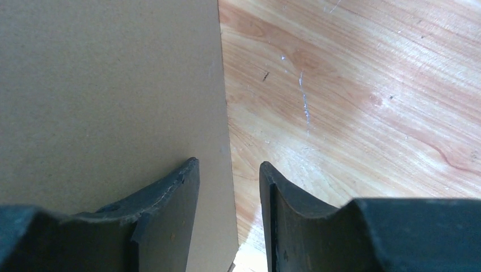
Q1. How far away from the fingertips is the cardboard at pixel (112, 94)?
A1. 7.6 cm.

